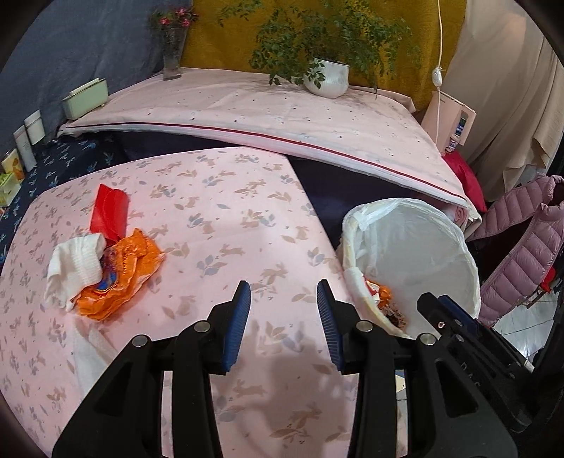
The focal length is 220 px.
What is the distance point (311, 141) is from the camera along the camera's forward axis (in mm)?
386

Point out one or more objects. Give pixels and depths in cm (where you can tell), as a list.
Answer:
- worktop (219, 197): 30.7 cm
- crumpled orange wrapper (119, 282): 18.1 cm
- wadded white tissue (75, 269)
- red packet (109, 211): 22.3 cm

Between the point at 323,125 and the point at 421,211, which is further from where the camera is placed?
the point at 323,125

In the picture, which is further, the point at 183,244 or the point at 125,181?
the point at 125,181

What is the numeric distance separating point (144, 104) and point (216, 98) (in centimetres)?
25.3

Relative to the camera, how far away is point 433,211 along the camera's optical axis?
31.5 centimetres

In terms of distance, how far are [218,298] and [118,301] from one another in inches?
4.42

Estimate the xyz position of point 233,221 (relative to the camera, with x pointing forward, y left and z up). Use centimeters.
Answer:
(27.9, 6.4, 0.9)

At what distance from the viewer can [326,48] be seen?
57.1cm

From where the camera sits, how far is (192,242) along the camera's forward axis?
25.0 centimetres

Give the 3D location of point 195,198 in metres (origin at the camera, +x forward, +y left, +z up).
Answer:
(0.301, 0.129, 0.045)

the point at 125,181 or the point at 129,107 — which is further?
the point at 129,107

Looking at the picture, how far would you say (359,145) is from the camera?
1.322 ft

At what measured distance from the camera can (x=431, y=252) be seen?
0.341 metres

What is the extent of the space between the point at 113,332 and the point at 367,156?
48.0 centimetres

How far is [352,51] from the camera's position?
0.444m

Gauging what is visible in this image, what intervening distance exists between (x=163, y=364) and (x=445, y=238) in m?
0.422

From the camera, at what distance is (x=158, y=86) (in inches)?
26.22
